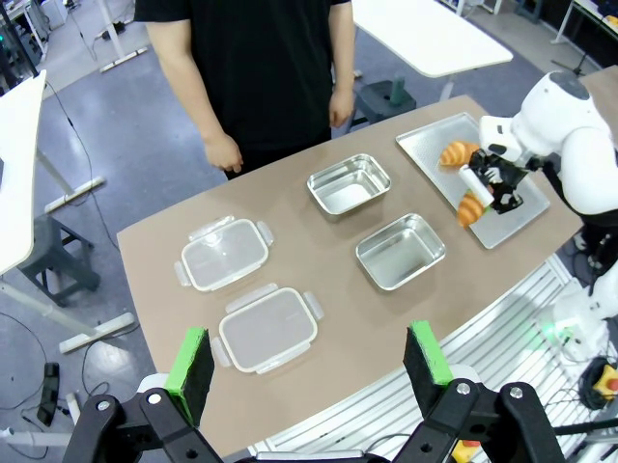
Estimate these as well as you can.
<question>What's the range from the camera to point column 70, row 399? Measure in meters.</question>
<answer>About 1.38 metres</answer>
<question>From this vantage point, how far off is point column 385, row 363? Measure in meters.</question>
<answer>About 0.67 metres</answer>
<question>How much more remote from the camera is point column 574, row 42 than point column 246, row 382? Measure in meters.</question>
<answer>About 2.49 metres</answer>
<question>Range to point column 83, row 122? Measure in meters.</question>
<answer>About 2.32 metres</answer>
<question>Could you figure out which of point column 442, row 95 and point column 385, row 62 is farther away?</question>
<answer>Point column 385, row 62</answer>
